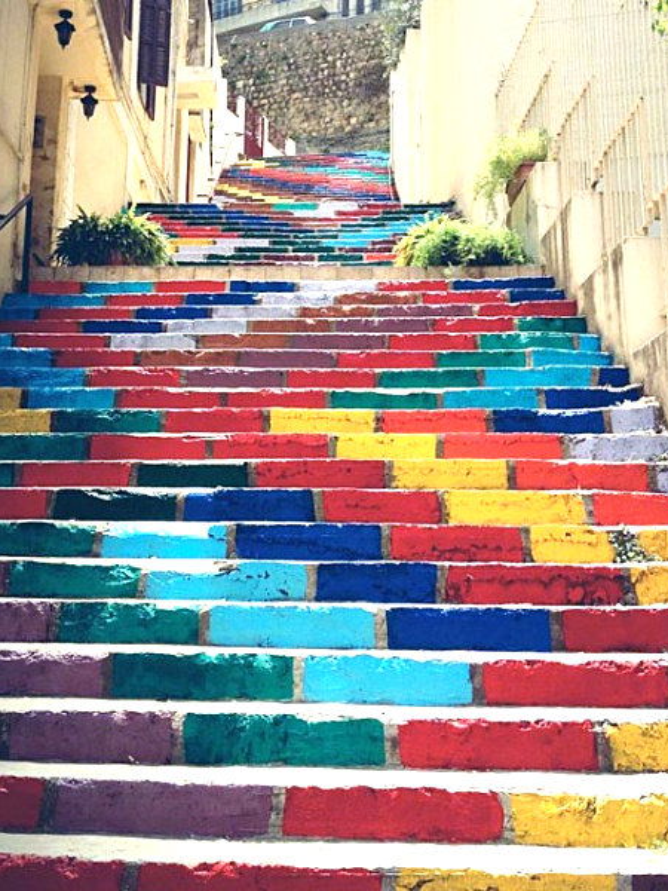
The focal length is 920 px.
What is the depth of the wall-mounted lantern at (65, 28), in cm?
769.9
